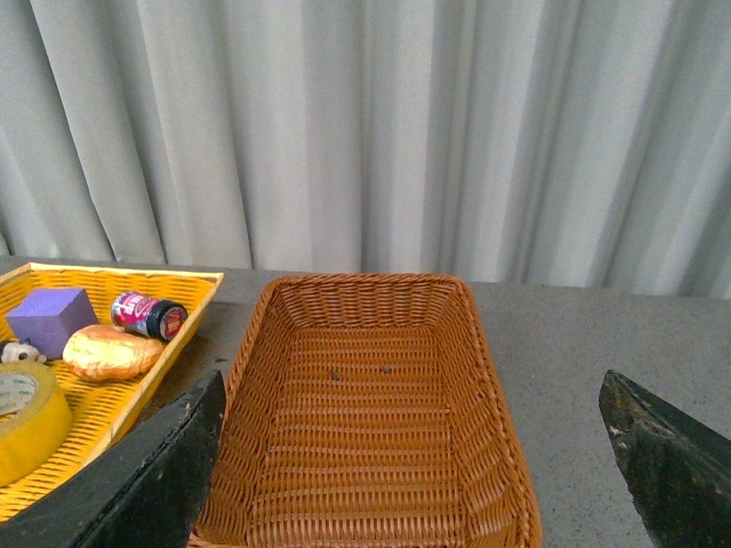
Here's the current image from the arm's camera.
Find x, y, z, in mm, such that the tape is at the fingertip point plus (x, y, z) along the camera axes x forward, y right, z up.
283, -293, -110
